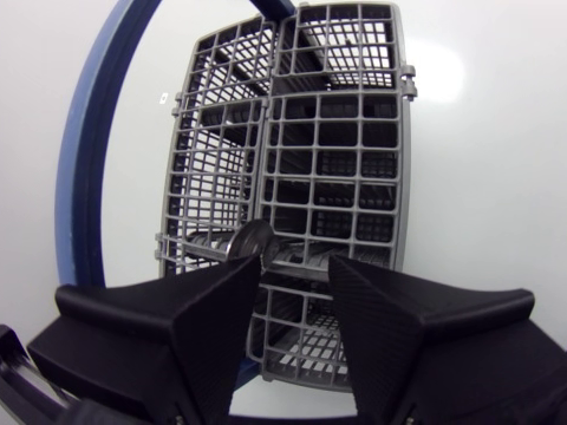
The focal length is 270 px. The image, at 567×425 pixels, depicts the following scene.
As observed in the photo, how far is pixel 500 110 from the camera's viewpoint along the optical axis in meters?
0.177

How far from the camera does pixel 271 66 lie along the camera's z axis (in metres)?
0.138

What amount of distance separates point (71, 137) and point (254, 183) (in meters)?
0.097

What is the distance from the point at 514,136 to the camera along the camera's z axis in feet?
0.564

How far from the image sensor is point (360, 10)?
0.117 m

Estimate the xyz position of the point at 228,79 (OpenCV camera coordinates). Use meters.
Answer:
(-0.036, -0.084, 0.154)

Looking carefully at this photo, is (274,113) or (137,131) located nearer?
(274,113)

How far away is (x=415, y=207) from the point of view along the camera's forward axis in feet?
0.700

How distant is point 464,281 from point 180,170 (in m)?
0.246

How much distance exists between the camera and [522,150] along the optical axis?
0.552 feet

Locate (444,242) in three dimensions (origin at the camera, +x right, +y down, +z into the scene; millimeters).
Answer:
(139, 28, 201)

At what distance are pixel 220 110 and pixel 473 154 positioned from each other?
0.213 metres

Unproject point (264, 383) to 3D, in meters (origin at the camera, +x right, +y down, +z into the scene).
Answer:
(-0.024, 0.200, 0.267)

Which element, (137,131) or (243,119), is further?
(137,131)

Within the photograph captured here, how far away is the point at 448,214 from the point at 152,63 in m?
0.491

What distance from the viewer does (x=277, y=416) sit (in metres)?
0.259

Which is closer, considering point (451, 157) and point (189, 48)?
point (451, 157)

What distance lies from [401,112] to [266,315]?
0.125m

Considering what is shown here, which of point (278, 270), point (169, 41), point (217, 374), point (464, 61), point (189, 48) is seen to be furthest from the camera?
point (169, 41)

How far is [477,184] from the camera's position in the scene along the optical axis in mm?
189

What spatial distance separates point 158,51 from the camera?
0.375 m

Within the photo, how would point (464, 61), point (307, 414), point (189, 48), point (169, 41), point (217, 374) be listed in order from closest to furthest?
1. point (217, 374)
2. point (464, 61)
3. point (307, 414)
4. point (189, 48)
5. point (169, 41)

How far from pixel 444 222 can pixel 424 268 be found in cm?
4.4
